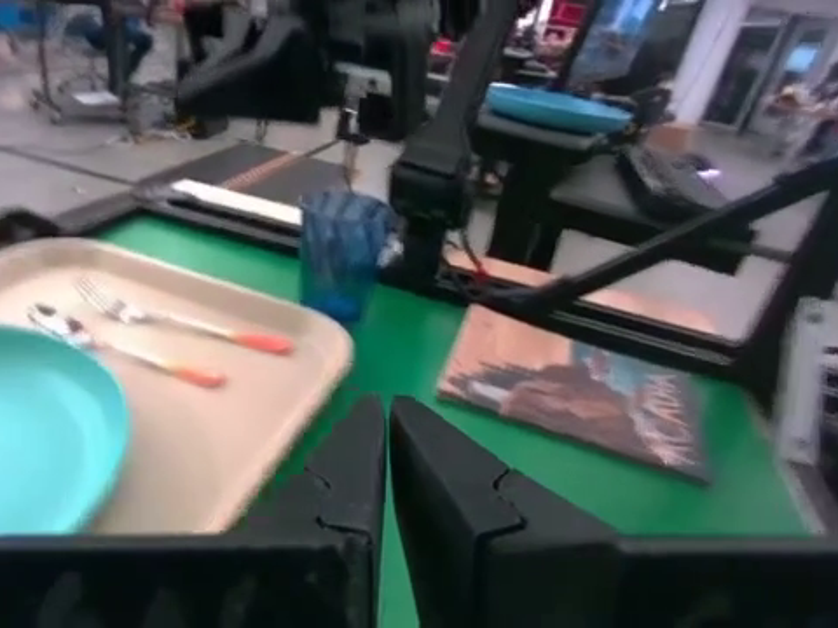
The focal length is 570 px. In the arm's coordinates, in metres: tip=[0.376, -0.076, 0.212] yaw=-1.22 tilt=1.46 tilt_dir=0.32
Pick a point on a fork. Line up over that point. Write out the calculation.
Fork: pixel (178, 320)
Where the gripper would land: below the picture
Offset right in the picture ≈ -0.115 m
Offset up in the picture ≈ 0.372 m
Picture right, in the arm's axes = (cos(yaw), sin(yaw)) = (cos(-1.22), sin(-1.22)) = (0.344, -0.939)
Picture up, in the arm's axes = (-sin(yaw), cos(yaw)) = (0.939, 0.344)
Move = offset right · picture right + offset up · picture up = -0.115 · (0.344, -0.939) + 0.372 · (0.939, 0.344) = (0.310, 0.236) m
New position = tip + move = (0.376, -0.076) + (0.310, 0.236) = (0.686, 0.160) m
Distance to move = √(0.310² + 0.236²) = 0.390 m
Lined up already (within 0.02 m)? 0.390 ≥ 0.02, so no
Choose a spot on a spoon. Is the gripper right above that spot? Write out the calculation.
Spoon: pixel (123, 348)
Where the gripper would land: below the picture
Offset right in the picture ≈ -0.147 m
Offset up in the picture ≈ 0.319 m
Picture right, in the arm's axes = (cos(yaw), sin(yaw)) = (cos(-1.22), sin(-1.22)) = (0.344, -0.939)
Picture up, in the arm's axes = (-sin(yaw), cos(yaw)) = (0.939, 0.344)
Move = offset right · picture right + offset up · picture up = -0.147 · (0.344, -0.939) + 0.319 · (0.939, 0.344) = (0.249, 0.248) m
New position = tip + move = (0.376, -0.076) + (0.249, 0.248) = (0.625, 0.172) m
Distance to move = √(0.249² + 0.248²) = 0.351 m
Lined up (within 0.02 m)? 0.351 ≥ 0.02, so no
